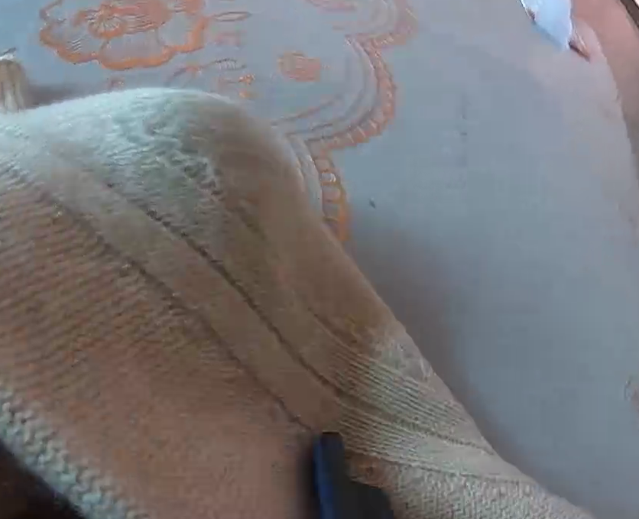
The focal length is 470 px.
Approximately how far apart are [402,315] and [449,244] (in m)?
0.04

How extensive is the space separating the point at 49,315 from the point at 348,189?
125mm

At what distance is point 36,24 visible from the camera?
175mm

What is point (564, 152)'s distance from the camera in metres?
0.25

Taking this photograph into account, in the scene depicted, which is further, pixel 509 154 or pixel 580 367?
pixel 509 154

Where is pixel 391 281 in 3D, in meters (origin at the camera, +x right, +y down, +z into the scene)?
(0.025, 0.007, 0.161)

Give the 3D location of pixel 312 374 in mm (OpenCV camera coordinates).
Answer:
(-2, 29, 115)

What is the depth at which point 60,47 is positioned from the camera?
171mm

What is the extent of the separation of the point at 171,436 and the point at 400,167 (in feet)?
0.48

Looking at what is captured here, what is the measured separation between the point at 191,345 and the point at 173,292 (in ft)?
0.04

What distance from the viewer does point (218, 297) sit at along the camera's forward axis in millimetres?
100

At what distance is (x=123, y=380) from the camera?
2.94 inches

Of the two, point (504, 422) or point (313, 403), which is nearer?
point (313, 403)

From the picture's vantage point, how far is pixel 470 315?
166 mm

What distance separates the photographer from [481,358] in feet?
0.52

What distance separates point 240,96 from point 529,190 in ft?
0.47

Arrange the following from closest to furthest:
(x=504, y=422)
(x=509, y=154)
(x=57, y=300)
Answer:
(x=57, y=300) → (x=504, y=422) → (x=509, y=154)

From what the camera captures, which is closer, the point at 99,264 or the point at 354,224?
the point at 99,264

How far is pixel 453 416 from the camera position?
0.427ft

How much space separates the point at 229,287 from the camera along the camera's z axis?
0.340 feet

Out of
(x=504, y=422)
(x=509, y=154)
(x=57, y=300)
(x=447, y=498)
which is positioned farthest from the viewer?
(x=509, y=154)

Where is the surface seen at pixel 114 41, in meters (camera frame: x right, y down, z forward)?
(-0.089, -0.101, 0.181)

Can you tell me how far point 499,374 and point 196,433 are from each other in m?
0.12
